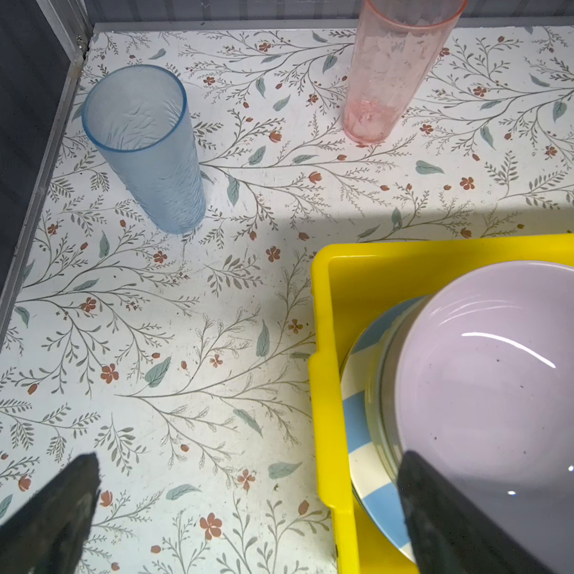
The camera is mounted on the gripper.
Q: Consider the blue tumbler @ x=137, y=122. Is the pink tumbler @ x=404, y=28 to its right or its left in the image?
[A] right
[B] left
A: [A] right
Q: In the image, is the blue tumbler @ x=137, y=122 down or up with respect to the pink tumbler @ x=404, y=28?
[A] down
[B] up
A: [A] down
